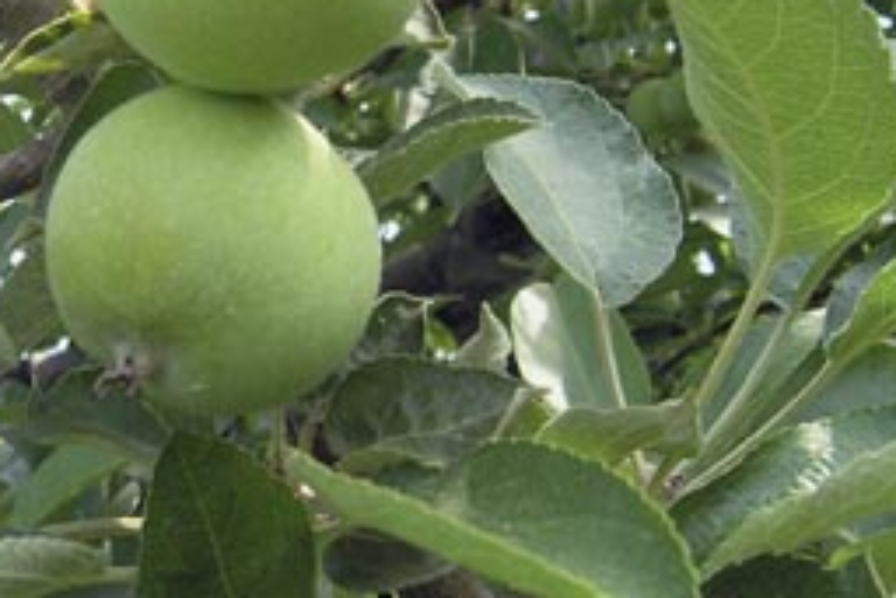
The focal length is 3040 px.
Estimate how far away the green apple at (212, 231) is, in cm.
47.0
